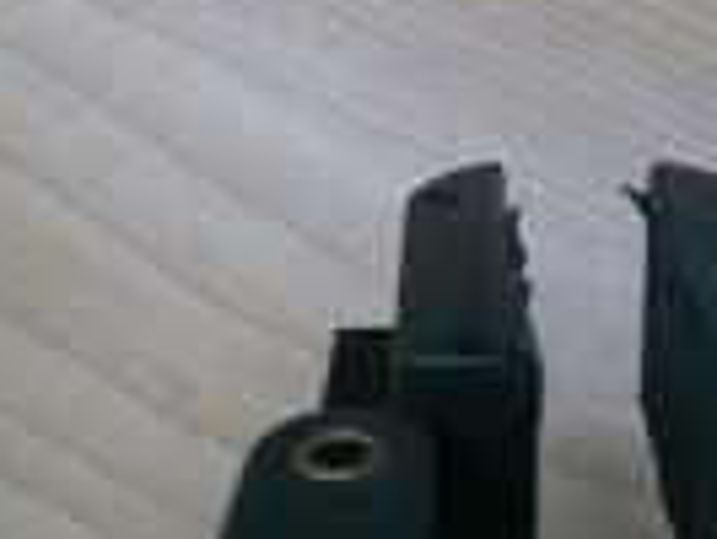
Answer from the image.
the point at (40,94) compared to the point at (196,498), nearer: point at (196,498)
the point at (67,428) / the point at (369,169) distance (cm): 4.5
the point at (649,115) distance from viewpoint (cm): 14.0
line length the point at (40,94) to the point at (649,115) (cm): 7.8
true distance the point at (196,498) to the point at (13,503) (cm): 2.0
